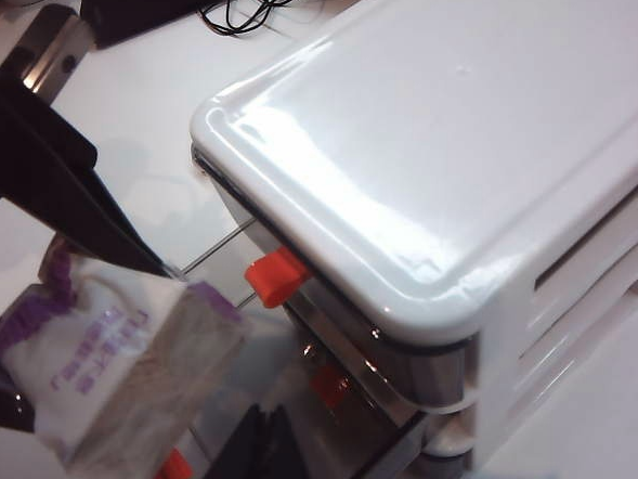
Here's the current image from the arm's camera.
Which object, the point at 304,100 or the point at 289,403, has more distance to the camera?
The point at 289,403.
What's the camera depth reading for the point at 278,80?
Approx. 18.9 centimeters.
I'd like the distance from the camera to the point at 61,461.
Approx. 11.4 centimeters.
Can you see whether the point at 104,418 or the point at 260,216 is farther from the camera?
The point at 260,216.
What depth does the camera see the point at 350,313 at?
Approx. 13.5 centimeters.
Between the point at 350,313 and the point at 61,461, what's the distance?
Approx. 7.8 centimeters.
